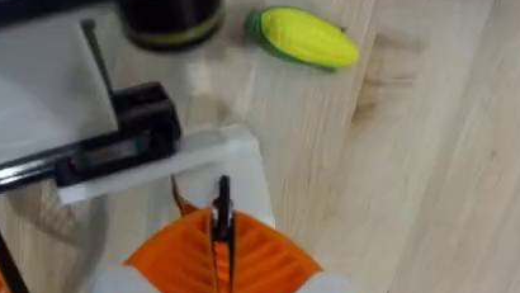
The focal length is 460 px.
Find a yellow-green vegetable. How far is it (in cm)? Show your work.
Position in the image: (292, 32)
Edge pixels: (246, 23), (356, 50)
Size in pixels = sqrt((356 - 246)^2 + (50 - 23)^2) = 113 px
Actual size ≈ 8.5 cm
Distance = focal length * actual size / size in pixels = 460 * 8.5 / 113 = 34.6 cm
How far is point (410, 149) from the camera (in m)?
0.408
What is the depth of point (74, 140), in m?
0.171
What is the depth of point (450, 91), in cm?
39.3
